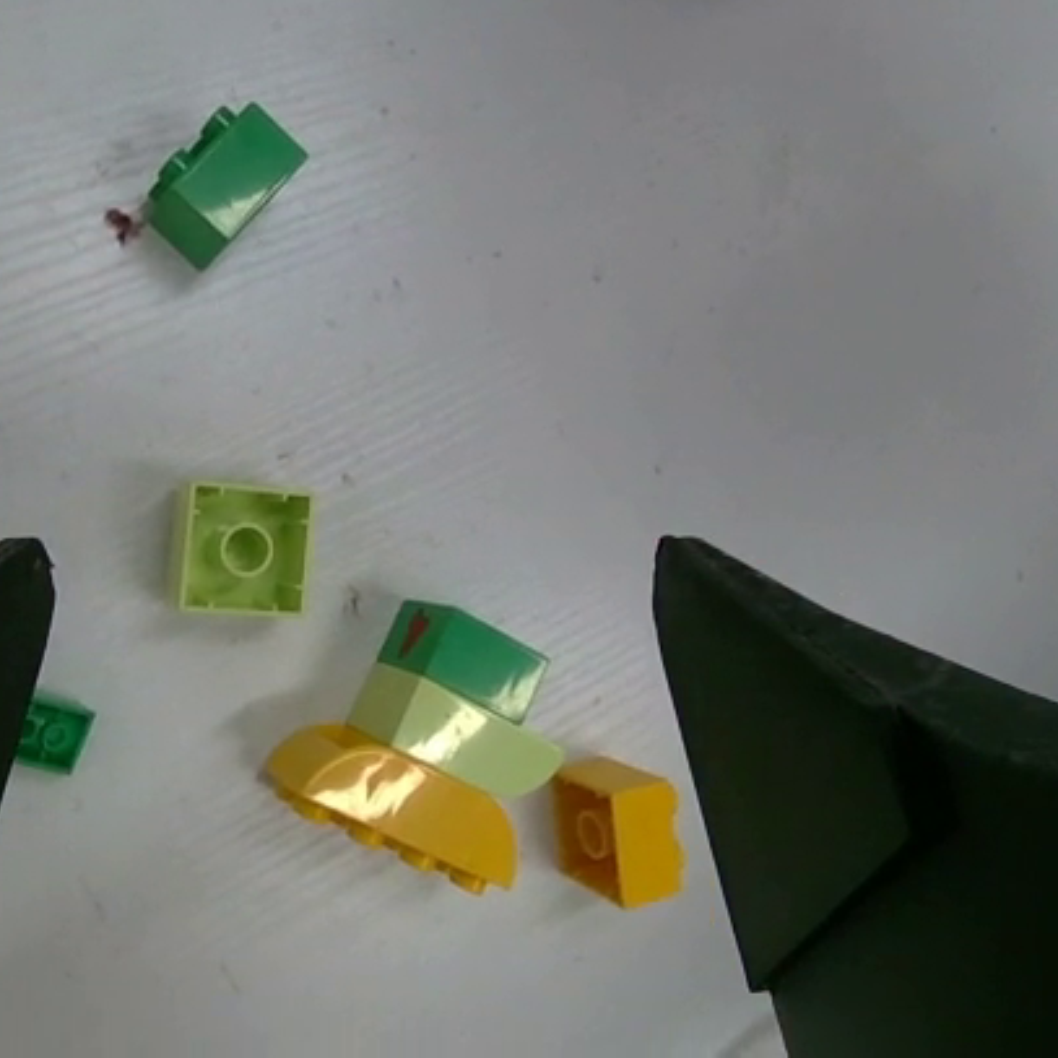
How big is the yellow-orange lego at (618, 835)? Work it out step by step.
True size ≈ 4.0 cm
Endpoints: (609, 761), (628, 908)
Size in the image = √((628 - 609)² + (908 - 761)²) = 148 px
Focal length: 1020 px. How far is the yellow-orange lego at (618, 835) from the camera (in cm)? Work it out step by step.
Depth = focal length × true size / size in the image = 1020 × 4.0 / 148 = 27.6 cm
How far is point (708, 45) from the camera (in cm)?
34.2
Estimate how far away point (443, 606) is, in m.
0.26
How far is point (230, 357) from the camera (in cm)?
27.3
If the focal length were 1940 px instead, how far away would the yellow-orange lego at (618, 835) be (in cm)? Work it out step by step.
Depth = focal length × true size / size in the image = 1940 × 4.0 / 148 = 52.4 cm
